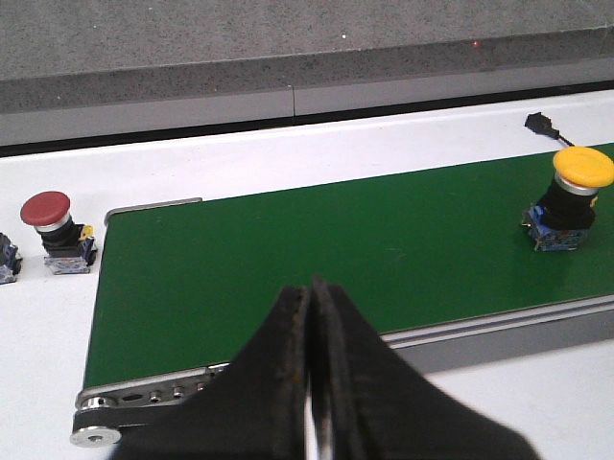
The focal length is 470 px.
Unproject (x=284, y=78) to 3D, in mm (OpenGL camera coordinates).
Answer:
(-27, 149, -536)

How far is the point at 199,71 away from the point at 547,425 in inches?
17.82

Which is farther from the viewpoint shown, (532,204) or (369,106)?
(369,106)

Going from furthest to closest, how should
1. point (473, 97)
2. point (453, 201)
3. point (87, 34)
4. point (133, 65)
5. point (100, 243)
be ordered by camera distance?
1. point (473, 97)
2. point (87, 34)
3. point (133, 65)
4. point (100, 243)
5. point (453, 201)

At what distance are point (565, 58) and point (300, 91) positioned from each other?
1.063ft

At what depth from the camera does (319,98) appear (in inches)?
22.57

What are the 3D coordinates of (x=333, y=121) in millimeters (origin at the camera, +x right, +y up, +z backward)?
(32, 111, -596)

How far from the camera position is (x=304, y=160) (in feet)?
1.776

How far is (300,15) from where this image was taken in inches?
22.95

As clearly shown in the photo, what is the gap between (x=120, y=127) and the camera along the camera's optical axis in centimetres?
55.9

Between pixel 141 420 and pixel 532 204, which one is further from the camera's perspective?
pixel 532 204

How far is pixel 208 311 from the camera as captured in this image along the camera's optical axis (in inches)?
12.76

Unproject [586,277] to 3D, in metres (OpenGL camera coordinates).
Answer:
(0.198, -0.049, -0.336)

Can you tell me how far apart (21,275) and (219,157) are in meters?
0.229

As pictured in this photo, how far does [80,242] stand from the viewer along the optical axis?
417 mm

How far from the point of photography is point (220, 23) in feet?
1.873

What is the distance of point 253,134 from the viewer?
578mm

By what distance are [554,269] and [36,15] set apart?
25.26 inches

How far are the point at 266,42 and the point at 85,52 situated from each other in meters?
0.199

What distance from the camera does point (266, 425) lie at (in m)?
0.060

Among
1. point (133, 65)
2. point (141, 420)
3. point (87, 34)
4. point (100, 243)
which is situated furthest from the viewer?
point (87, 34)

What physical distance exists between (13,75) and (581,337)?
583 millimetres

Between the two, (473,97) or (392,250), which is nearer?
(392,250)
